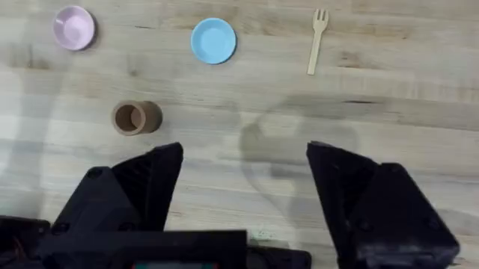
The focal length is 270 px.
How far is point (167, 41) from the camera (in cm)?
49.2
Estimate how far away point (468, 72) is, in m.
0.462
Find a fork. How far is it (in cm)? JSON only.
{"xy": [322, 14], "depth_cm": 47.0}
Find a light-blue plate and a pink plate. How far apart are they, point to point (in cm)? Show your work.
Light-blue plate: at (213, 36), depth ≈ 48.1 cm
Pink plate: at (73, 23), depth ≈ 49.6 cm
Offset in the image plane ≈ 25.7 cm
Depth offset = 49.6 - 48.1 = 1.5 cm
Total distance = sqrt(offset in the image plane^2 + depth offset^2) = sqrt(25.7^2 + 1.5^2) = 25.7 cm
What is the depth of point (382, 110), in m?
0.475
